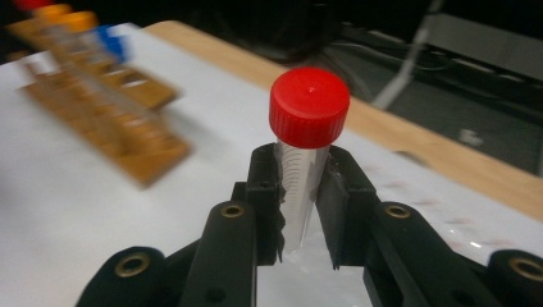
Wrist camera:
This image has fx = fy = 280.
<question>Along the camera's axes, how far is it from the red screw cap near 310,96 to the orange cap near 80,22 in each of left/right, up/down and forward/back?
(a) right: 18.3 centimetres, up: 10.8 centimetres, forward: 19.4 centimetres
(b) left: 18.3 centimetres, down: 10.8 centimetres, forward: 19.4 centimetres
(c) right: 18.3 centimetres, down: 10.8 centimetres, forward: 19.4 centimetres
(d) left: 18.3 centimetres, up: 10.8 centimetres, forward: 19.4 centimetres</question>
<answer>d</answer>
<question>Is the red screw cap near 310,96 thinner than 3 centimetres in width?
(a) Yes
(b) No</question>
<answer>a</answer>
